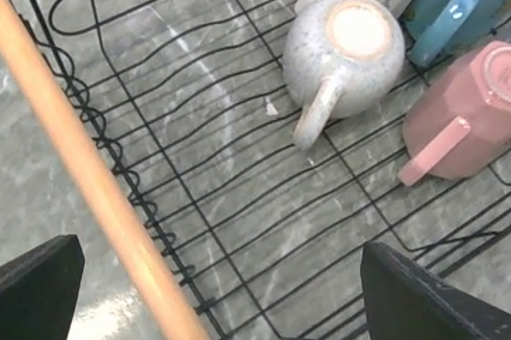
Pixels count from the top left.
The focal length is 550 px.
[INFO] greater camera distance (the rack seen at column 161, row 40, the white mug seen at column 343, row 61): The rack
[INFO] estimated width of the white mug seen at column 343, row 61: 10.0 cm
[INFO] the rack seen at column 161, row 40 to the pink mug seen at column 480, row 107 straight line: 28.6 cm
